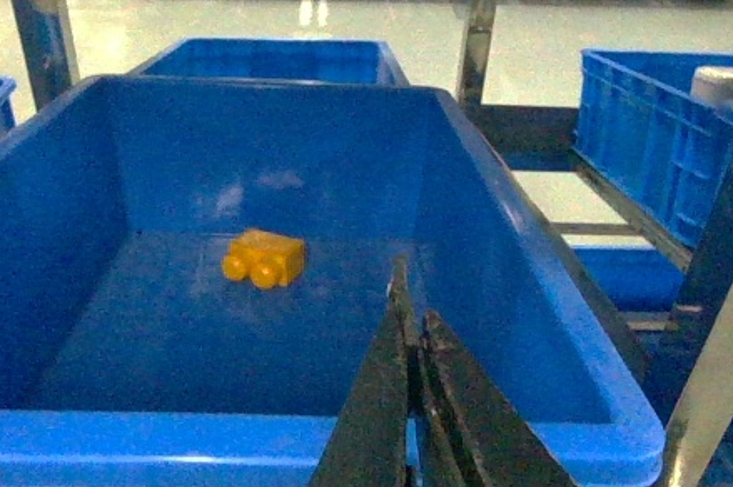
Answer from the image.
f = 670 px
Is the breadth of the yellow block smaller than 100 mm? Yes.
